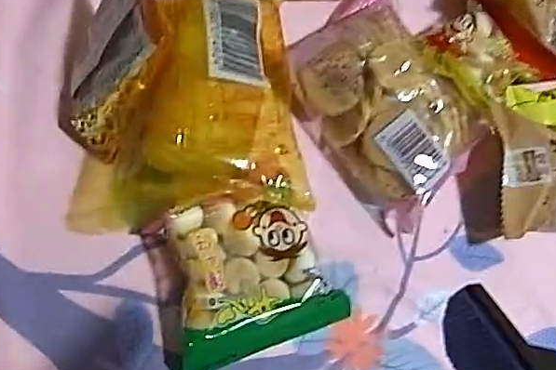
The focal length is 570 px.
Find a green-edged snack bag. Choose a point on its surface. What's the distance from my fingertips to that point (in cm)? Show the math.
Where the fingertips would meet: at (208, 275), depth ≈ 13.1 cm
Green-edged snack bag: at (250, 266), depth ≈ 20.8 cm
Ahead = object depth - fingertip depth = 20.8 - 13.1 = 7.7 cm
Right of the fingertips ≈ 1.5 cm
Down from the fingertips ≈ 1.7 cm
Distance = √(ahead² + right² + down²) = √(7.7² + 1.5² + 1.7²) = 8.0 cm
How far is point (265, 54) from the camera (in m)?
0.22
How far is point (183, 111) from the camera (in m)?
0.20
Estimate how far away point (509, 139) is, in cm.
24.4
